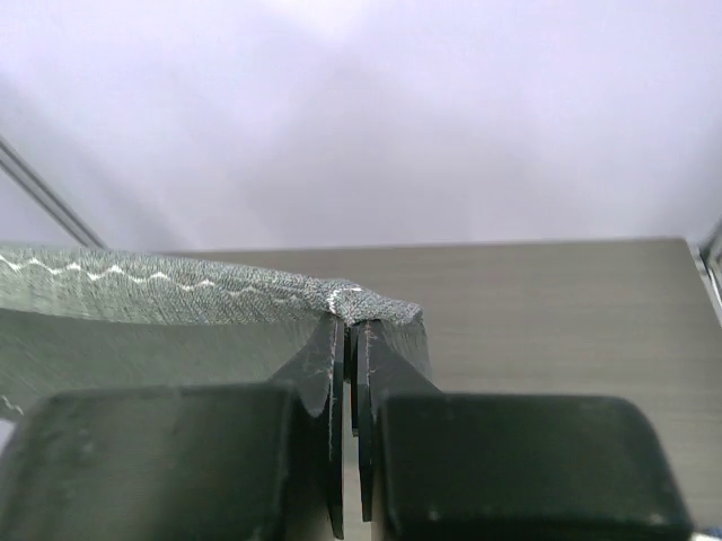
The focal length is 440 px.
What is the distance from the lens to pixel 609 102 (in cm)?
56.9

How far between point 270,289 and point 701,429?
0.65m

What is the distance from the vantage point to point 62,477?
0.03 m

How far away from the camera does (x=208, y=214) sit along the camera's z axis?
852 mm

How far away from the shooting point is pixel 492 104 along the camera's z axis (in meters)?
0.59

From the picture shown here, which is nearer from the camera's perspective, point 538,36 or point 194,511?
point 194,511

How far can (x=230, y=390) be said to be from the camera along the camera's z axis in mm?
35

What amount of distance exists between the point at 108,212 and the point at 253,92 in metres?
0.46

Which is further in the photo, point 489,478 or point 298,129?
point 298,129

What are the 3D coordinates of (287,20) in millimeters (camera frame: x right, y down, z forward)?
(-94, -309, 543)

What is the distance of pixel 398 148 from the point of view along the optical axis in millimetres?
671

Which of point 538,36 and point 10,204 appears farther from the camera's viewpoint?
point 10,204

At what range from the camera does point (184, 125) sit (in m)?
0.69

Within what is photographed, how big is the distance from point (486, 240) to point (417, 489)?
2.657 feet

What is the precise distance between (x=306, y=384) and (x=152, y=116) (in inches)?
28.66

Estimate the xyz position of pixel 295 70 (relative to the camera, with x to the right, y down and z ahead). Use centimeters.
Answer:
(-9.1, -27.0, 59.4)

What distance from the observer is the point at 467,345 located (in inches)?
27.18
